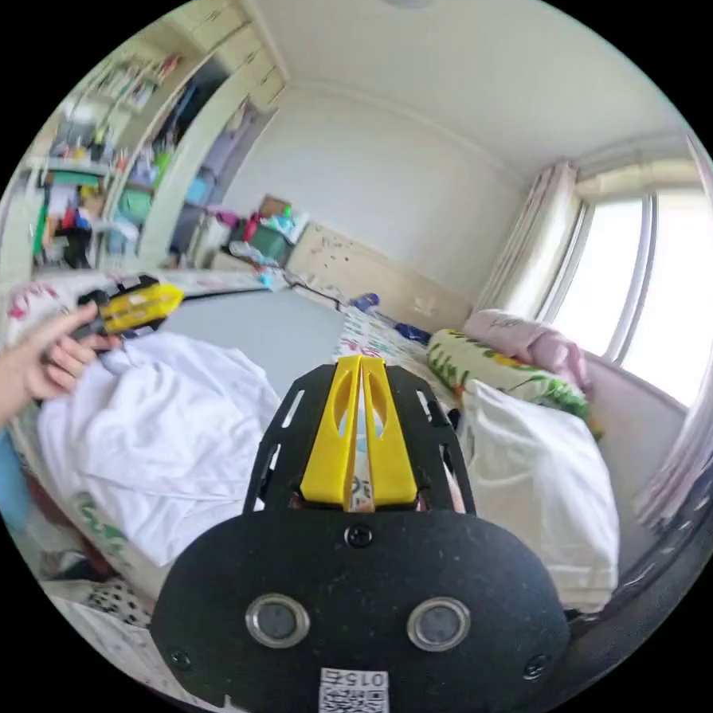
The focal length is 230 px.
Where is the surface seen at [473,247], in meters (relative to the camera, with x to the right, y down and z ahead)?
(1.629, -1.546, 2.771)

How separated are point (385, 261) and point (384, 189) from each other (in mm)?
1010

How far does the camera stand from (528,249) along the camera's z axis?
1.855 meters

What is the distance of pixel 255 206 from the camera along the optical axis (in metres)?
2.696

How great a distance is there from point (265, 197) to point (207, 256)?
1159mm

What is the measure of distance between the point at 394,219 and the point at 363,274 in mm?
865

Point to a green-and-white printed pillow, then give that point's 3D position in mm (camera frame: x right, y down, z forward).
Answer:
[498,370], at (713, 64, 1022)

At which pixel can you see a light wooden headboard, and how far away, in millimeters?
(362, 275), 2946 millimeters

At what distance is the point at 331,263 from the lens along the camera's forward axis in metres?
2.890

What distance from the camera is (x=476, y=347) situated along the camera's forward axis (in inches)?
52.83

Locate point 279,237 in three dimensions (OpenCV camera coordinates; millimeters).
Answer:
(-961, -1467, 2549)

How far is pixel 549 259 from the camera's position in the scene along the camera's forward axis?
1752 millimetres

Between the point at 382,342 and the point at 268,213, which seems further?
the point at 268,213

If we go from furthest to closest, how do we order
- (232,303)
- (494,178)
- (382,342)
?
(494,178) → (382,342) → (232,303)

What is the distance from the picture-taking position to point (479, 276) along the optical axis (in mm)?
2914

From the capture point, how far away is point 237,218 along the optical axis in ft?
8.054

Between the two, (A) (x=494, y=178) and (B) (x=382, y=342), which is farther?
(A) (x=494, y=178)

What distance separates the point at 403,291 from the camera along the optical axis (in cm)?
302.7

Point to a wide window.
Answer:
(657, 286)

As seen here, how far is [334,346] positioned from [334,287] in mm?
1991

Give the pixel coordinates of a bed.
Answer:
(378, 334)
